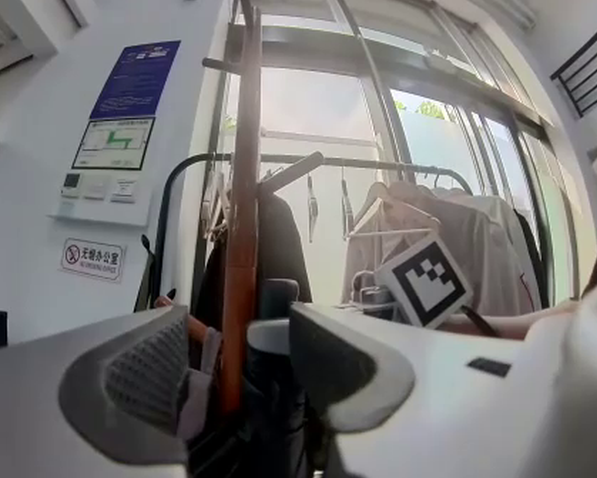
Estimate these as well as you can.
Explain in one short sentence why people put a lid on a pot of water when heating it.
A lid traps heat, so the water boils sooner.
Which is closest to the camera between the spot at (413, 280) and the pole at (240, 252)?
The spot at (413, 280).
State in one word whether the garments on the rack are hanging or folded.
Hanging
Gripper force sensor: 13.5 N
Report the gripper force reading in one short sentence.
The gripper force reading is 13.5 N.
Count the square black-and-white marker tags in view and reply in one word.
One
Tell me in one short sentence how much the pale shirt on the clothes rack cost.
I can't tell the shirt's price from a photo.
